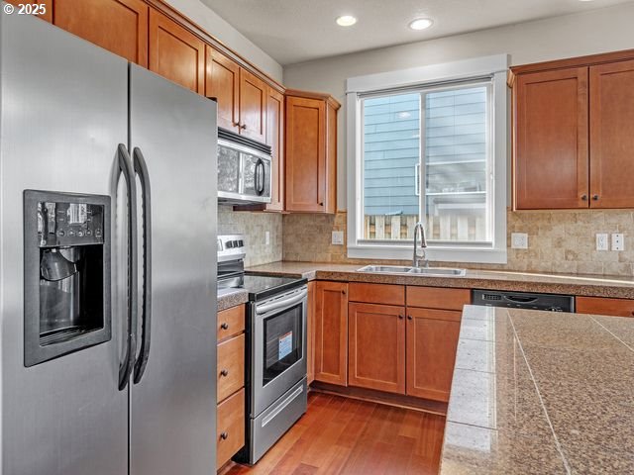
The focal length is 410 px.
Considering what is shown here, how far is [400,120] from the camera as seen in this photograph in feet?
11.0

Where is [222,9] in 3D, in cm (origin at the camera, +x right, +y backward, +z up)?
(-63, -270, 152)

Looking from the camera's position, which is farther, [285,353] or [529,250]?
[529,250]

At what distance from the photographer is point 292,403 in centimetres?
243

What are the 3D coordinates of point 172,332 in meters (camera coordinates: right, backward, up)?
(-0.50, -1.41, -0.33)

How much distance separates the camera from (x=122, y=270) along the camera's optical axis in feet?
3.86

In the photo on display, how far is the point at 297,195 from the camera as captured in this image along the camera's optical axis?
3143 mm

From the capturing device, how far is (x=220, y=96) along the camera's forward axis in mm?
2291

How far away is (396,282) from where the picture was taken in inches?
105

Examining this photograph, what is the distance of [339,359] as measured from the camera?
2.83 metres

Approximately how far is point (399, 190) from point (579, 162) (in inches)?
49.8

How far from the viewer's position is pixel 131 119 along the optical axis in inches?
47.6

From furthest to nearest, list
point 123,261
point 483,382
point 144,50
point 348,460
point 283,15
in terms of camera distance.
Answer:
point 283,15 > point 348,460 > point 144,50 > point 123,261 > point 483,382

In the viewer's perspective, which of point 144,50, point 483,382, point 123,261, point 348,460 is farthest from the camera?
point 348,460

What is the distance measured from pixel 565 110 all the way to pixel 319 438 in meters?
2.49

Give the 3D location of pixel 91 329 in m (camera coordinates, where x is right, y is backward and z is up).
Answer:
(-0.62, -1.12, -0.25)

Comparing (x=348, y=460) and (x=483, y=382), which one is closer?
(x=483, y=382)

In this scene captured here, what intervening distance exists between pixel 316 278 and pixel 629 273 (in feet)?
6.76

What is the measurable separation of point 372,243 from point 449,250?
0.62 m

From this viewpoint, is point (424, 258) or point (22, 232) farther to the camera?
point (424, 258)

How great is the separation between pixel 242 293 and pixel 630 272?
251cm

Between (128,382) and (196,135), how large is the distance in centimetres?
88

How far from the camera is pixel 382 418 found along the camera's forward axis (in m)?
2.60
